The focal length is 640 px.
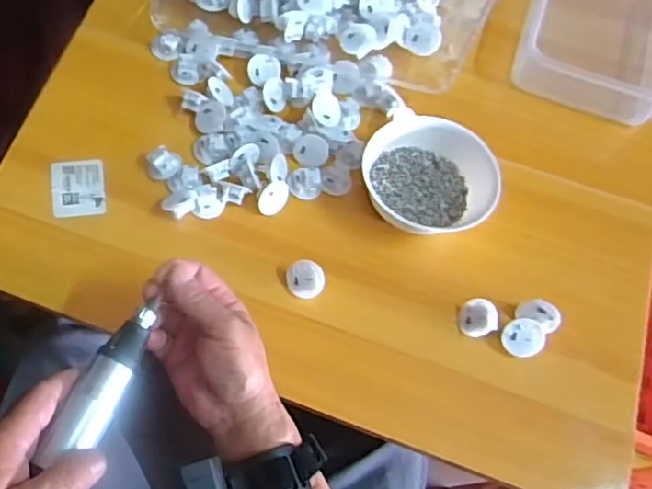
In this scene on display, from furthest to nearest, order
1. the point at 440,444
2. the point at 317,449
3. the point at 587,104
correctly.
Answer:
1. the point at 587,104
2. the point at 440,444
3. the point at 317,449

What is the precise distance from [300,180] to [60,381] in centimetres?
30.4

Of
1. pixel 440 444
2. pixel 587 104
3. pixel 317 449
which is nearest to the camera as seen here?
pixel 317 449

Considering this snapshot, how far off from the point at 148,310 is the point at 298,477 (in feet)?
0.497

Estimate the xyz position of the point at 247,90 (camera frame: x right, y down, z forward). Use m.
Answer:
(-0.081, -0.150, 0.630)

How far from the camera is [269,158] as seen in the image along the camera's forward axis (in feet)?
1.971

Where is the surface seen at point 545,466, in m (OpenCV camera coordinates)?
(0.169, 0.182, 0.568)

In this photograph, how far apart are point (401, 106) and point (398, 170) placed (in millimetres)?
66

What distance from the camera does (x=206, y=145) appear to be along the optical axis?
0.603 m

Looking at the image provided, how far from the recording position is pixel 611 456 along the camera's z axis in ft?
1.875

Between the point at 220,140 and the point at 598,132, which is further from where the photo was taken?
the point at 598,132

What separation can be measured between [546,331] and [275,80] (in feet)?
1.079

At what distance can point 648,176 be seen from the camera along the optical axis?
71.3cm

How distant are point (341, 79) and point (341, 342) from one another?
0.874 feet

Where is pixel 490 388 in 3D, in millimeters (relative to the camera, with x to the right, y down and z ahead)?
(130, 123, 583)

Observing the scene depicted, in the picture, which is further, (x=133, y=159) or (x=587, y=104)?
(x=587, y=104)

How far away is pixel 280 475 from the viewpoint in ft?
1.394

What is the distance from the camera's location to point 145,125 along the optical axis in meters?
0.608

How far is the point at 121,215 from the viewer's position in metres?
0.560

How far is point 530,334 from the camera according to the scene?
583 mm

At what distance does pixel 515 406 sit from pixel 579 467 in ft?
0.209

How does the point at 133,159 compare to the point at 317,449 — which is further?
the point at 133,159

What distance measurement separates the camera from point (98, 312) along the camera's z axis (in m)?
0.517
